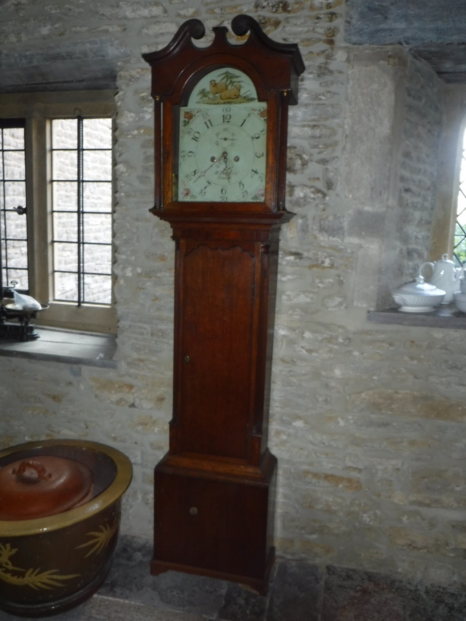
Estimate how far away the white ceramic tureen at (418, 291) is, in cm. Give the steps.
Opposite edges: (392, 294), (445, 294)
Actual size ≈ 24.0 cm
Size in the image = 445 - 392 = 53 px
Focal length ≈ 520 px
Distance = focal length * actual size / size in the image = 520 * 24.0 / 53 = 235.5 cm
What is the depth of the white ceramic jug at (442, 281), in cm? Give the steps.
Opposite edges: (423, 263), (452, 301)
Actual size ≈ 23.2 cm
Size in the image = sqrt((452 - 423)^2 + (301 - 263)^2) = 48 px
Distance = focal length * actual size / size in the image = 520 * 23.2 / 48 = 251.3 cm
